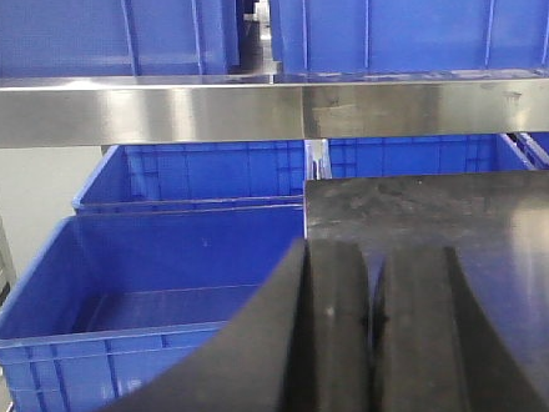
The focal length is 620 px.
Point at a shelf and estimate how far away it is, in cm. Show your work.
Position in the image: (409, 107)
Opposite edges: (371, 81), (372, 136)
Size in pixels = √((372 − 371)² + (136 − 81)²) = 55 px
Real size ≈ 5.9 cm
Distance from the camera = focal length × real size ÷ size in pixels = 620 × 5.9 ÷ 55 = 66.5 cm
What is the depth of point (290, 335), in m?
0.082
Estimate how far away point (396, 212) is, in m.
0.582
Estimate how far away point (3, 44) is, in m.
0.609
